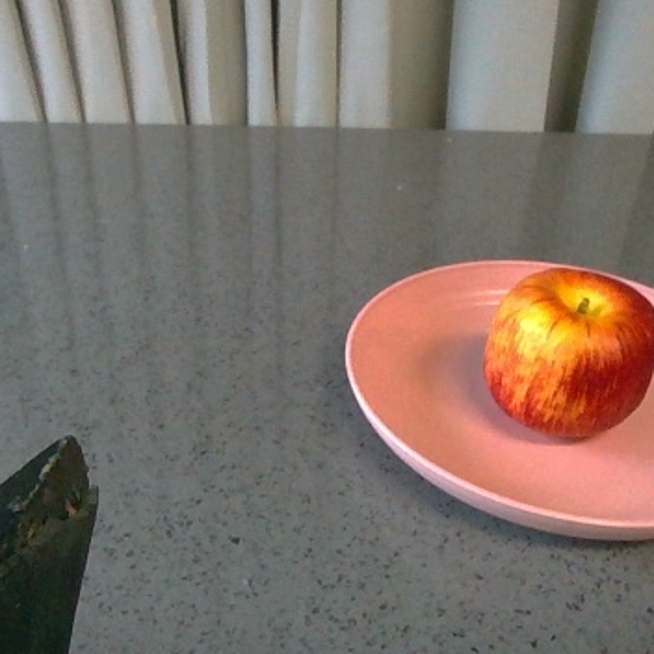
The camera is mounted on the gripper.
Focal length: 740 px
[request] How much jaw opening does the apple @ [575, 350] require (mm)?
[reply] Somewhere near 67 millimeters.
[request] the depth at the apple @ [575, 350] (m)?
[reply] 0.29 meters from the camera.
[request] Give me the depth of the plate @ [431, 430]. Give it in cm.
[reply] 33 centimeters or so.
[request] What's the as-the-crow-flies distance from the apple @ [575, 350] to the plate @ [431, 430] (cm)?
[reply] The distance is about 8 centimeters.
